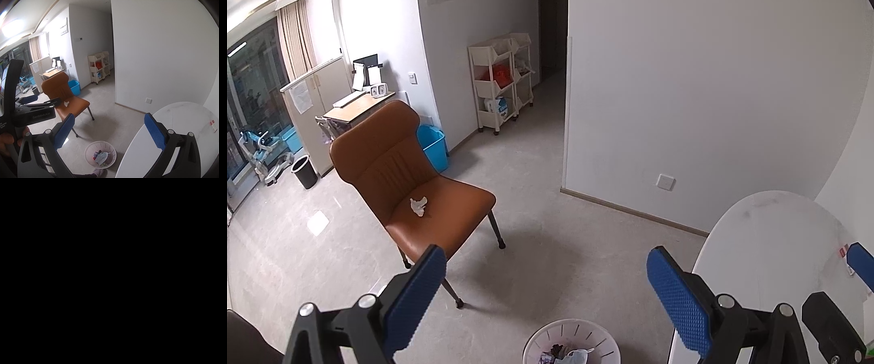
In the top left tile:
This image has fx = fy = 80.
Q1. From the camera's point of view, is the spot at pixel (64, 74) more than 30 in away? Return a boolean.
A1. true

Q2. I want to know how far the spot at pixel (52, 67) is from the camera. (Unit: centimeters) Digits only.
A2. 229.3

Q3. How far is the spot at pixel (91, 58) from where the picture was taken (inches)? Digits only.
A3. 84.5

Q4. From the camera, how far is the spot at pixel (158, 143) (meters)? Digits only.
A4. 0.072

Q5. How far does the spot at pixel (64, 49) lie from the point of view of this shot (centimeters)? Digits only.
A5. 179.1

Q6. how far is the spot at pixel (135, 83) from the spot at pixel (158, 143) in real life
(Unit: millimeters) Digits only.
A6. 1274

